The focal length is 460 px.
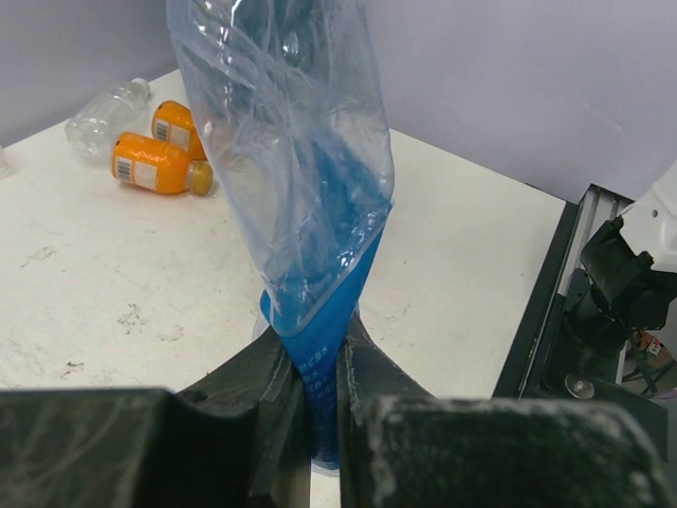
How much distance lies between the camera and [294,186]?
0.094 meters

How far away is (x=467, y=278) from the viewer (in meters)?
0.562

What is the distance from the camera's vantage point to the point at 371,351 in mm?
99

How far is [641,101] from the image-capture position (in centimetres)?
62.2

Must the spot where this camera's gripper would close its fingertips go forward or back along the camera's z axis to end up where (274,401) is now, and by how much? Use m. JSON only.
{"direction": "back", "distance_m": 0.079}

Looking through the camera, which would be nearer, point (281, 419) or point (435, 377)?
point (281, 419)

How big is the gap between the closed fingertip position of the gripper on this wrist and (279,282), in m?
0.057

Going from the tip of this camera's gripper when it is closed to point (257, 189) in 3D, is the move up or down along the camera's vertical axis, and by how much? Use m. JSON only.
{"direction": "up", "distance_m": 0.031}

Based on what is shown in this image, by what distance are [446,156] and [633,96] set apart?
10.42 inches

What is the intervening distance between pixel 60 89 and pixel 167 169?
0.262 metres

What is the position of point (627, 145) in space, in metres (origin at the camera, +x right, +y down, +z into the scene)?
(0.423, -0.158, 0.663)

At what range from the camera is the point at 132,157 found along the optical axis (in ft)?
1.842

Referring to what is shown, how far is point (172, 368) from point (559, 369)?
392mm

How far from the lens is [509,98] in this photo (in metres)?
0.708

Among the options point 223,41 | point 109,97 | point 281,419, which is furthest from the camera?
point 109,97

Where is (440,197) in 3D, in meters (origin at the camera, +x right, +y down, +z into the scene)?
(0.149, -0.082, 0.667)

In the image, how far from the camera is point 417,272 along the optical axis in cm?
55.9

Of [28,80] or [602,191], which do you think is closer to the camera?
[28,80]

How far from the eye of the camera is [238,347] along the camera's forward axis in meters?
0.459

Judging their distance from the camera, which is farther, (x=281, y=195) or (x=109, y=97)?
(x=109, y=97)

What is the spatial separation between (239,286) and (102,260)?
0.518 feet

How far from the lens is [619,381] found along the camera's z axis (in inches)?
19.11

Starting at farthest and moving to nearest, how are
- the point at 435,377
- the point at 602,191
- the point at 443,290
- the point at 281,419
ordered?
the point at 602,191
the point at 443,290
the point at 435,377
the point at 281,419

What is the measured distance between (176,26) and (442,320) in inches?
18.33

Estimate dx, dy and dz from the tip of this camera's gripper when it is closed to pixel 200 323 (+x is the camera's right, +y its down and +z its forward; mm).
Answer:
(-138, 53, 323)

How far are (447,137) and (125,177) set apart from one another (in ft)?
1.703

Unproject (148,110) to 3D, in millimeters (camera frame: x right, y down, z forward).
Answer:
(-302, -228, 728)
